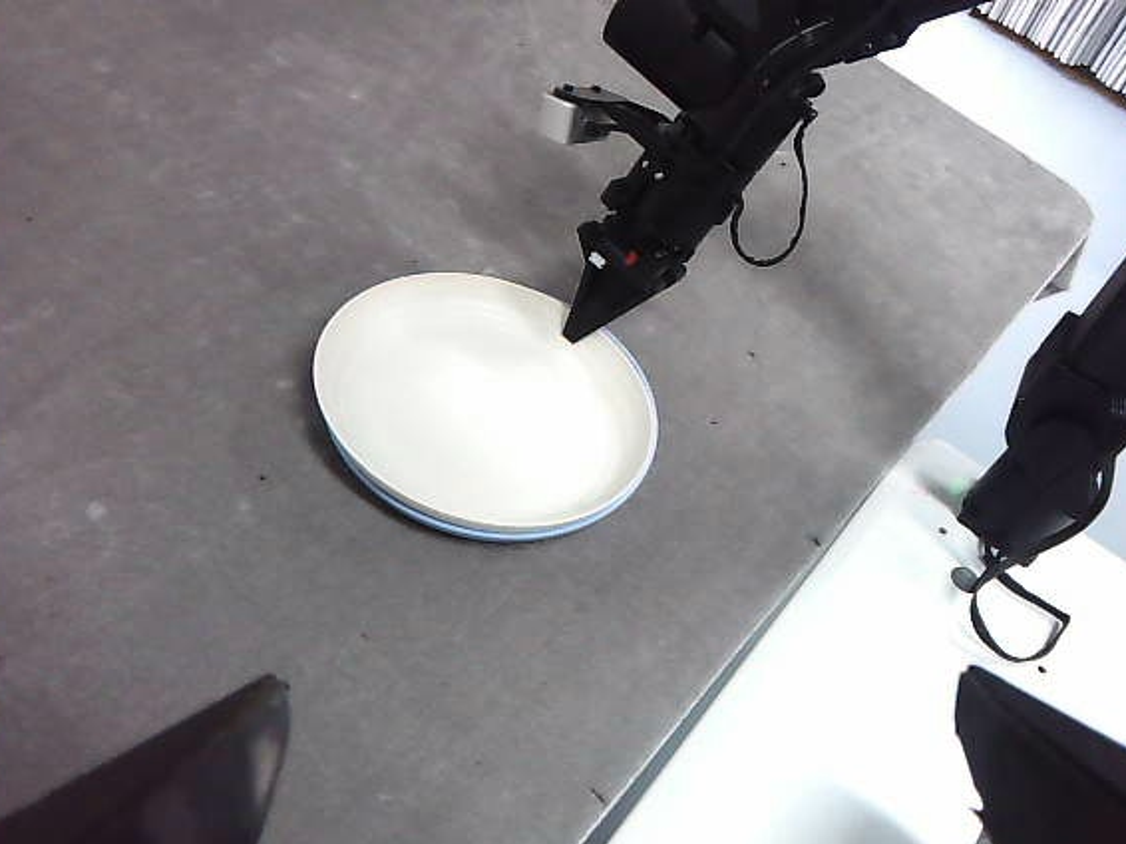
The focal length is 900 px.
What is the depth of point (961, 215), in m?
0.860
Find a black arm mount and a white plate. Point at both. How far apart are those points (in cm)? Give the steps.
Black arm mount: pixel (1069, 419), depth ≈ 53.0 cm
White plate: pixel (482, 399), depth ≈ 56.4 cm
Gap in the image plane ≈ 34.9 cm
Depth gap = 56.4 − 53.0 = 3.4 cm
Total distance = √(gap in the image plane² + depth gap²) = √(34.9² + 3.4²) = 35.1 cm
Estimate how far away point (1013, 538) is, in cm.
58.4
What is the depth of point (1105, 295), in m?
0.509
